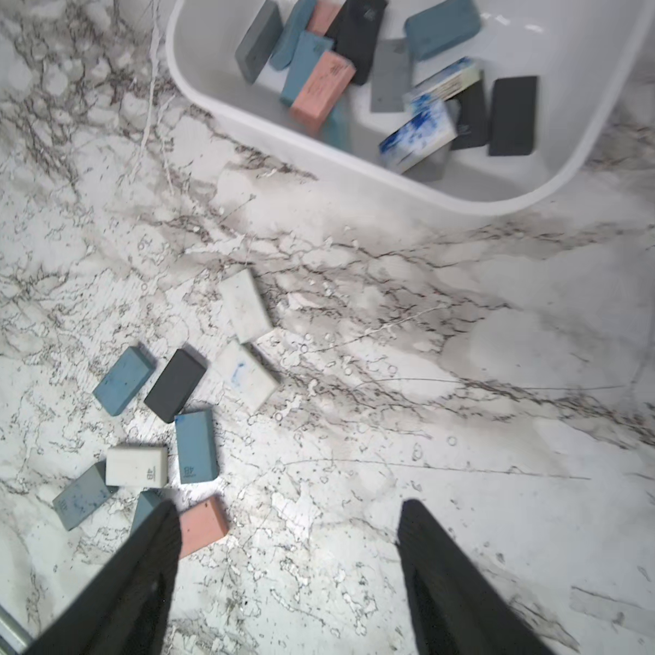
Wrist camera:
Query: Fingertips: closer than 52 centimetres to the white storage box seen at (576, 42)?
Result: yep
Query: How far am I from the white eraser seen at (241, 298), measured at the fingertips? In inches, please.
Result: about 7.1 inches
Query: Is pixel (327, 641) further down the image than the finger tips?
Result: yep
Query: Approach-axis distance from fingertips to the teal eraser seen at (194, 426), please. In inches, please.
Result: about 5.4 inches
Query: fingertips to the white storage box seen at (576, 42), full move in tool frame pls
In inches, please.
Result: right 6.7 inches / up 5.0 inches / forward 8.1 inches
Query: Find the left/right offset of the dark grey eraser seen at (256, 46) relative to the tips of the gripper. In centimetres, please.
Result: left 2.8 centimetres
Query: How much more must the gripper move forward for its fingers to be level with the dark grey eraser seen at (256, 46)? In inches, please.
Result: about 10.1 inches
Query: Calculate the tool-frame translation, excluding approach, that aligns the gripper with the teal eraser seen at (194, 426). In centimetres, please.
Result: left 7.1 centimetres / down 9.2 centimetres
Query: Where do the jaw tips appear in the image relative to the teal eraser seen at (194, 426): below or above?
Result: below
